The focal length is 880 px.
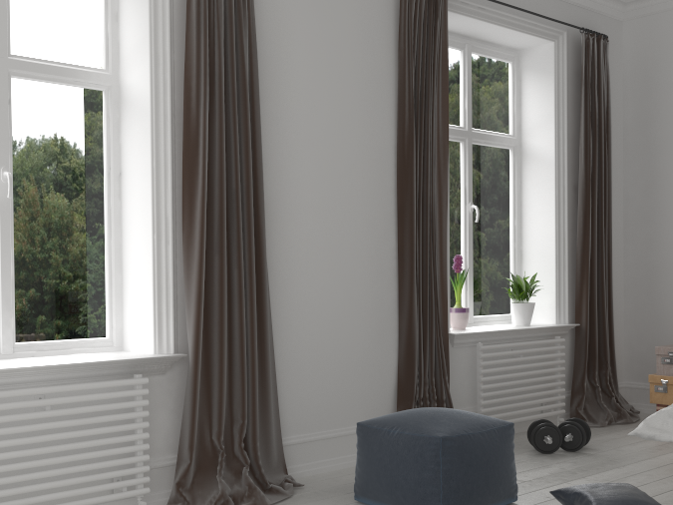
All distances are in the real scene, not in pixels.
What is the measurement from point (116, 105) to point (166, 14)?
50 cm

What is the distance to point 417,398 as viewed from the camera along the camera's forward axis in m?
4.96

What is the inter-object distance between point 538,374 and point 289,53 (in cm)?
278

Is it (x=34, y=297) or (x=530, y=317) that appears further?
(x=530, y=317)

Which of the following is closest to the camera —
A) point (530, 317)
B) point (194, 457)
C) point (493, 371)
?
point (194, 457)

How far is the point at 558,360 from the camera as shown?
5.86 metres

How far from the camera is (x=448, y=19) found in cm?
557

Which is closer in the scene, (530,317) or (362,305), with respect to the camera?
(362,305)

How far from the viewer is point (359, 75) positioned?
4.84m

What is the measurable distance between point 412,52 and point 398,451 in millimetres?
2348

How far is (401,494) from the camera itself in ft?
12.0

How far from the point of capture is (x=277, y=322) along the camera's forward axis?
4.41m

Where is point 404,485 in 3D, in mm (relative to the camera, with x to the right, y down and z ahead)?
(283, 971, 3652)

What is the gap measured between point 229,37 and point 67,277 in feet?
4.38

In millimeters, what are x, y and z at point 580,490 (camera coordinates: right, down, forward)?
(1018, 991, 3662)

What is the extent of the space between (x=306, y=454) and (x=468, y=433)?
1114 millimetres

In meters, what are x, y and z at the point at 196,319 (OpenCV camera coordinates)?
(-0.62, 0.30, 3.90)

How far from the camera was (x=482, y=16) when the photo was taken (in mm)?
5600

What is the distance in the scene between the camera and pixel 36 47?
157 inches

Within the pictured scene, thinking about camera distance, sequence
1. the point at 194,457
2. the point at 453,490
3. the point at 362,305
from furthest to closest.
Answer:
the point at 362,305 > the point at 194,457 > the point at 453,490

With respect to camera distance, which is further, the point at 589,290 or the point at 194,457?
the point at 589,290

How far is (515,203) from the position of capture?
630 cm

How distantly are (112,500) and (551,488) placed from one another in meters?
2.04
